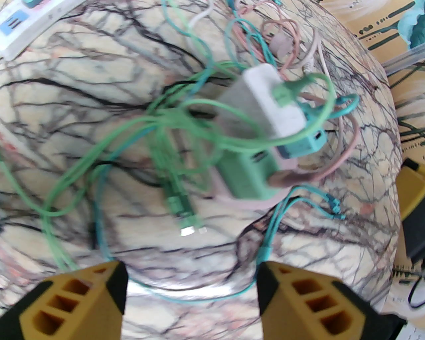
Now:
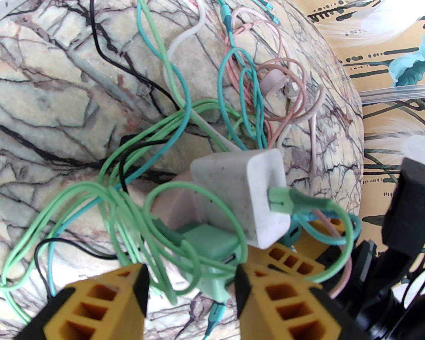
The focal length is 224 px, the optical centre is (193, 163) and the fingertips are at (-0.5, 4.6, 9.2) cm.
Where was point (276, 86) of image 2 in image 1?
[282, 45]
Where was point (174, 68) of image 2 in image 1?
[196, 39]
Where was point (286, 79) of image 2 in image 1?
[289, 39]
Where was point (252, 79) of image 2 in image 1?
[259, 41]
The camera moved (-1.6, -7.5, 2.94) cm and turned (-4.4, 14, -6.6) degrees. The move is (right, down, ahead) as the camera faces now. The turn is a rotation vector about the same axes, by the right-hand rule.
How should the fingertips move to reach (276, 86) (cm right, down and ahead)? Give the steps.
In image 1: (282, 45)
Lens distortion: too large to triangulate
Estimated depth ~ 21.4 cm
Right of the camera ~ 8.8 cm
Down from the camera ~ -8.2 cm
Offset = (right, down, depth) - fingertips = (8.8, -8.2, 21.4) - (-0.5, 4.6, 9.2) = (9.3, -12.8, 12.2) cm
Would closing now pinch that exact spot? no
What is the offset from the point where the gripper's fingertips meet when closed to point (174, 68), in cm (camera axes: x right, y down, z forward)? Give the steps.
In image 1: (196, 39)
Lens distortion: too large to triangulate
Estimated depth ~ 17.2 cm
Right of the camera ~ -1.6 cm
Down from the camera ~ -7.9 cm
Offset = (right, down, depth) - fingertips = (-1.6, -7.9, 17.2) - (-0.5, 4.6, 9.2) = (-1.1, -12.5, 8.0) cm
Would closing now pinch that exact spot? no
